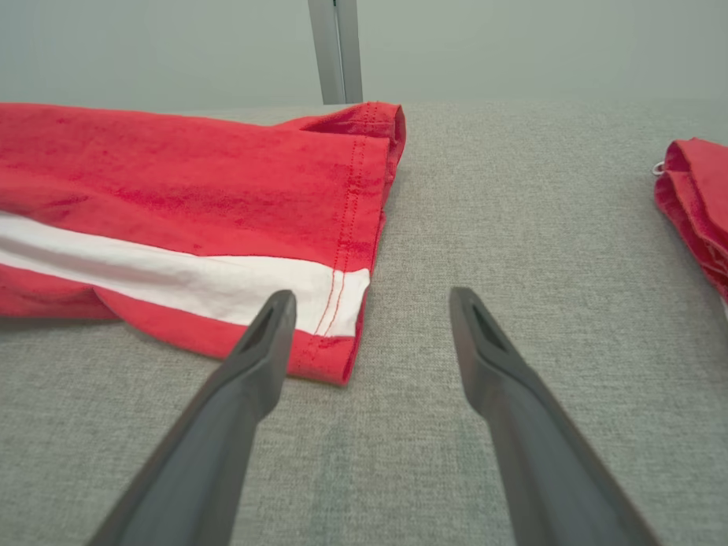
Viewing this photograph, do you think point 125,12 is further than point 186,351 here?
Yes

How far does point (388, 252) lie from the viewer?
0.205 meters

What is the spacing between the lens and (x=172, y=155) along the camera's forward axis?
19.7 centimetres

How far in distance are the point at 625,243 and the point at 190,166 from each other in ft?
0.749

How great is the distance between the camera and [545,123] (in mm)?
311

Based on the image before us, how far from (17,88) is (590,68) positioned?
1.020m

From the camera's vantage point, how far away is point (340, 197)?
200mm

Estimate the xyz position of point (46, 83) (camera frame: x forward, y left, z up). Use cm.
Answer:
(68.8, 59.1, 35.5)

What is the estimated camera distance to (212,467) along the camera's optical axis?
0.204ft

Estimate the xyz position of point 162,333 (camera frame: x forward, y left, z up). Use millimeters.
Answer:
(169, 89, -27)

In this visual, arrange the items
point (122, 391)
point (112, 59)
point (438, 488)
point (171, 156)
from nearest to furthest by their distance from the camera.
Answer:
point (438, 488), point (122, 391), point (171, 156), point (112, 59)

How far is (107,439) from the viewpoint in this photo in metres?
0.148

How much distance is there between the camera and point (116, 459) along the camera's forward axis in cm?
14.4

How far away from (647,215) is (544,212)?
0.056 meters

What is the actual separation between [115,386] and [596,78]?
73.8 centimetres

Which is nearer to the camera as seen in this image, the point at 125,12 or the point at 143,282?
the point at 143,282

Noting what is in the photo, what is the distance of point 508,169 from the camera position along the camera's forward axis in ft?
0.840

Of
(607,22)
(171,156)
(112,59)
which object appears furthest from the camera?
(112,59)

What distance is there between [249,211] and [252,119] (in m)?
0.200

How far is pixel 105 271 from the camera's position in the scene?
0.174 metres

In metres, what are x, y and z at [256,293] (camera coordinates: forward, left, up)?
(0.171, 0.047, -0.009)

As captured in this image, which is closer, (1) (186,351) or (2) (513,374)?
(2) (513,374)

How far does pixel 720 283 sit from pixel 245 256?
21.7 centimetres
